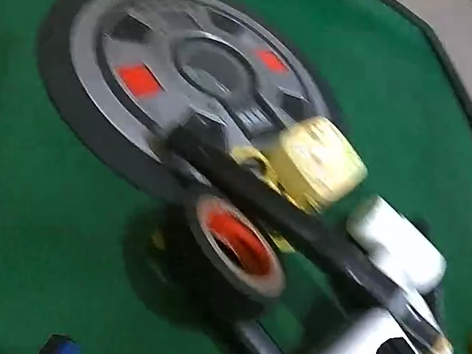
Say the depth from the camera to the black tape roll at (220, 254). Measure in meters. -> I'd say 0.160 m.
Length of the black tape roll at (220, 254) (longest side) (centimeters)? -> Around 5.8 cm, longest side.
